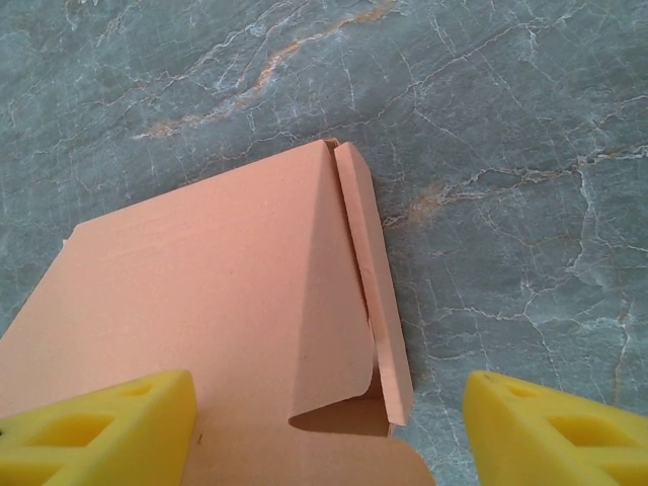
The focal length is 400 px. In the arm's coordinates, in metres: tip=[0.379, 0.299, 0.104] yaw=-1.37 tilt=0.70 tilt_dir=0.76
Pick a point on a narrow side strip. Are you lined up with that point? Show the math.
Narrow side strip: pixel (370, 294)
Going straight down, the gripper lands at: (388, 356)
Gap right in the image ≈ -0.006 m
Gap up in the image ≈ 0.023 m
Image right, in the arm's axes = (cos(yaw), sin(yaw)) = (cos(-1.37), sin(-1.37)) = (0.199, -0.980)
Image up, in the arm's axes = (-sin(yaw), cos(yaw)) = (0.980, 0.199)
Move = gap right * image right + gap up * image up = -0.006 * (0.199, -0.980) + 0.023 * (0.980, 0.199) = (0.021, 0.010) m
Target = tip + move = (0.379, 0.299) + (0.021, 0.010) = (0.400, 0.309) m
Distance to move = sqrt(0.021^2 + 0.010^2) = 0.023 m
Lined up (within 0.02 m)? 0.023 >= 0.02, so no
